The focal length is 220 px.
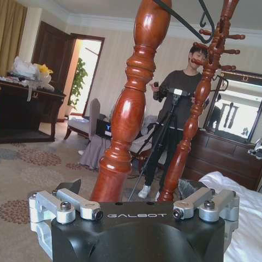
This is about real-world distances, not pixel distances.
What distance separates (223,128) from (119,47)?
2452 millimetres

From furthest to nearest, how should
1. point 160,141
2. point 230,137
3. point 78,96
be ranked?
point 78,96 > point 230,137 > point 160,141

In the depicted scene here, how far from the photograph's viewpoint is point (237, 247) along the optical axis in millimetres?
727

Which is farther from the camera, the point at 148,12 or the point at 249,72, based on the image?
the point at 249,72

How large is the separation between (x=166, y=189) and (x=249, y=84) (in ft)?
8.702

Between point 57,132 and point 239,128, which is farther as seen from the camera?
point 57,132

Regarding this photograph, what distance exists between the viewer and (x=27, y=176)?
208.5cm

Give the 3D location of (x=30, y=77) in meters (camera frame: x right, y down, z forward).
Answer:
(-1.372, -0.730, 2.873)

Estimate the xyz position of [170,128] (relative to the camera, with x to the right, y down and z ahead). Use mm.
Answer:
(411, -25, 2308)

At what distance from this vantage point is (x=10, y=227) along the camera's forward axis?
1.340 m

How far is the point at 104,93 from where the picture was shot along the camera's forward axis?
4421 mm

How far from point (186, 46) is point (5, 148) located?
3.231m

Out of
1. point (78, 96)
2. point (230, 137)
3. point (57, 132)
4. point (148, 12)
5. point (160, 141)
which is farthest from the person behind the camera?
point (78, 96)

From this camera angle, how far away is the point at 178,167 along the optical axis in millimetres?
1377

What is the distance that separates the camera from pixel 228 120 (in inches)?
134.07

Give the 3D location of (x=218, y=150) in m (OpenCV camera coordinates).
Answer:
(1.219, 0.274, 3.079)

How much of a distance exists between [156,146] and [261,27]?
8.018 feet

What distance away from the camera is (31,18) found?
4251 millimetres

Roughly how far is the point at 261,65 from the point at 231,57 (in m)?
0.433

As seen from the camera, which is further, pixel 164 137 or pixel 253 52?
pixel 253 52

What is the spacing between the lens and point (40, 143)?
3.241 metres

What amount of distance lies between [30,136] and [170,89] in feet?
7.220

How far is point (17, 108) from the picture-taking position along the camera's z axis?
3155 mm
